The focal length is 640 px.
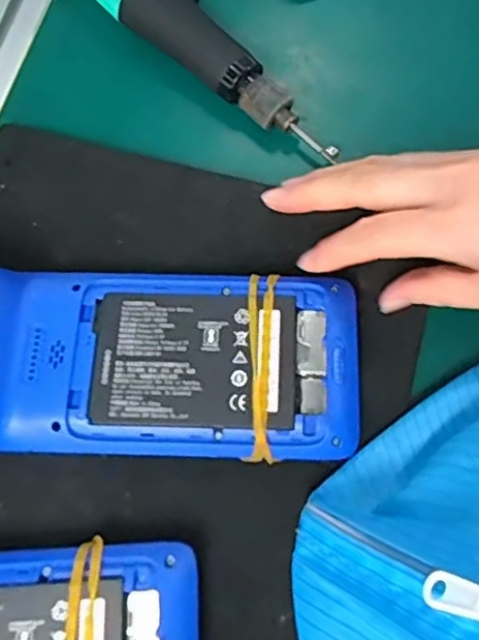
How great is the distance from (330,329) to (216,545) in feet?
0.348

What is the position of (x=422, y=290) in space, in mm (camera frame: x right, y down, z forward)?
(84, -14, 291)

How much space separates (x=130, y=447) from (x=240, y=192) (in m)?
0.135

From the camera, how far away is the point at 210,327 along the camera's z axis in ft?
0.985

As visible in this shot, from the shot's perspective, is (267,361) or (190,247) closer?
(267,361)

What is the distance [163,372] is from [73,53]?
21.2cm

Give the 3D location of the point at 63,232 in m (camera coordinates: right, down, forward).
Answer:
(-0.092, -0.047, 0.339)

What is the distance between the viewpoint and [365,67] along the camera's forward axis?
1.180 feet

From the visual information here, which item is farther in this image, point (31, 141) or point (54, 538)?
point (31, 141)

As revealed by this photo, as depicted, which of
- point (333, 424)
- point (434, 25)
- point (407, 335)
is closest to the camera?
point (333, 424)

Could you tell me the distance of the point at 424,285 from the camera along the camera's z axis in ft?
0.949

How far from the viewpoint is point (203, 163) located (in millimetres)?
358

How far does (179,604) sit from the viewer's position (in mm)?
283

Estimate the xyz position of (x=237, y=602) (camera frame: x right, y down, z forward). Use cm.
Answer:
(0.0, 11.7, 29.9)

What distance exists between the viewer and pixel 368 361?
320 mm

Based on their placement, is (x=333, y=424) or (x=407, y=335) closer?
(x=333, y=424)

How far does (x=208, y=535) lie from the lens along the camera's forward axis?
30.4cm

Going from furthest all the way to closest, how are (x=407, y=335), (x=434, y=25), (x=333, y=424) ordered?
1. (x=434, y=25)
2. (x=407, y=335)
3. (x=333, y=424)

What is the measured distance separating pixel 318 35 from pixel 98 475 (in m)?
0.267

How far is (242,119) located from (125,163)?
7.0cm

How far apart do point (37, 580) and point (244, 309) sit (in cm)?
13.7

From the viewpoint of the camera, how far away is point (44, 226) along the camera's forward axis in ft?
1.114

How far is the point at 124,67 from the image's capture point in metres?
0.372
